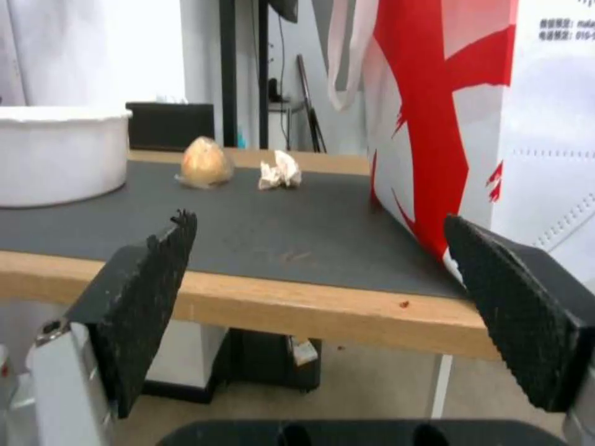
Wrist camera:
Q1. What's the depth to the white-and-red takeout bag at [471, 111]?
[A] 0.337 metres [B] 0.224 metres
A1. B

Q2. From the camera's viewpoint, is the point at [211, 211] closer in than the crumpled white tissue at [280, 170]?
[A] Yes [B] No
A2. A

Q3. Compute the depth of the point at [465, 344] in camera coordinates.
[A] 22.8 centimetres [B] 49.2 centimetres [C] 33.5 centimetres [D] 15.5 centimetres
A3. A

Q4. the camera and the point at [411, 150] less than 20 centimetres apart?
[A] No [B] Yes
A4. A

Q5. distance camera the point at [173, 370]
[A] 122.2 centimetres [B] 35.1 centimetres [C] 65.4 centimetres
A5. A

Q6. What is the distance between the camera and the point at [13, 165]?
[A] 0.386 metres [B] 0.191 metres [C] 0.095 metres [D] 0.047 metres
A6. A

